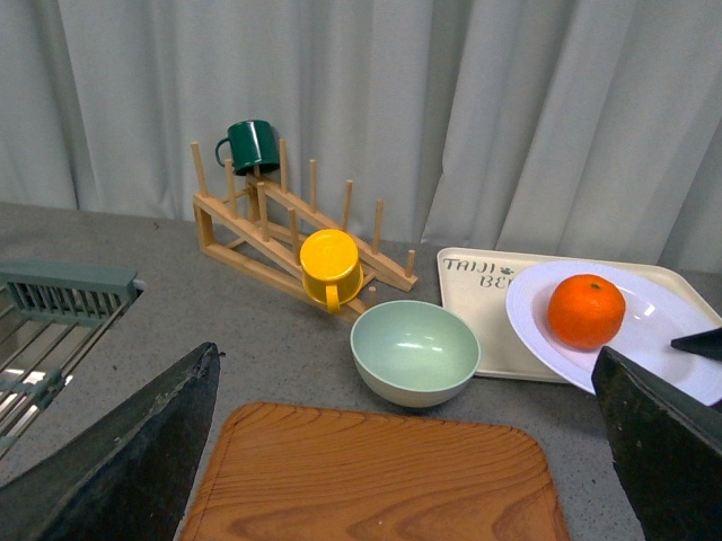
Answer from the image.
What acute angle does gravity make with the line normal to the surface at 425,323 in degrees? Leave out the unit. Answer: 62
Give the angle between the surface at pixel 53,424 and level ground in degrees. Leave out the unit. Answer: 0
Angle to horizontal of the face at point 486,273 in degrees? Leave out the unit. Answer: 1
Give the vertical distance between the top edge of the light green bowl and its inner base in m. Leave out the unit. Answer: 0.048
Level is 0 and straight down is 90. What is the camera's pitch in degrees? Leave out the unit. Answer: 33
